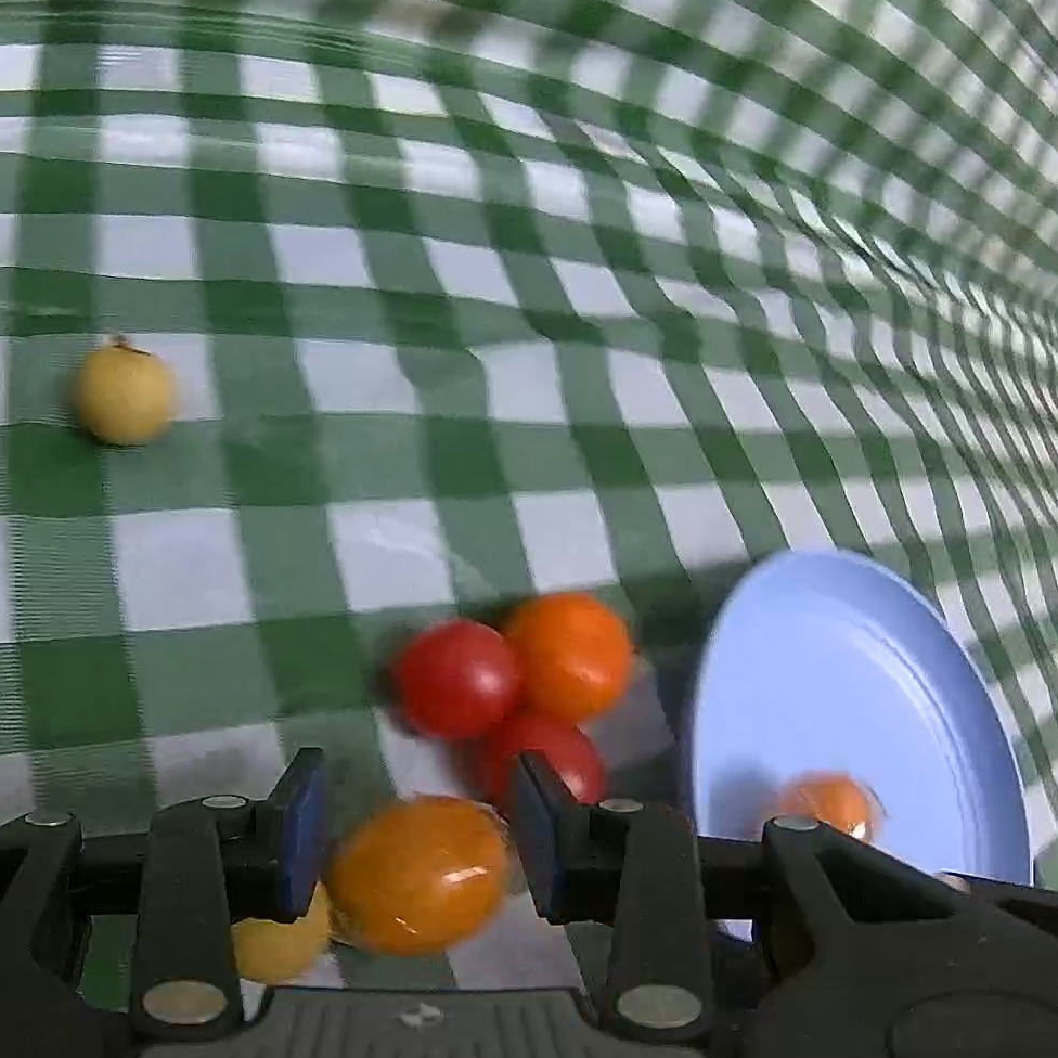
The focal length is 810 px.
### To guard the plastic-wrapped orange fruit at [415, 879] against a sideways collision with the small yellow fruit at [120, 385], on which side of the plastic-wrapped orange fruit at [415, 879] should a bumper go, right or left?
left

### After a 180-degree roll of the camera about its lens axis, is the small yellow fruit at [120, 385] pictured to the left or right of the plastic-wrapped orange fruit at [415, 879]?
right

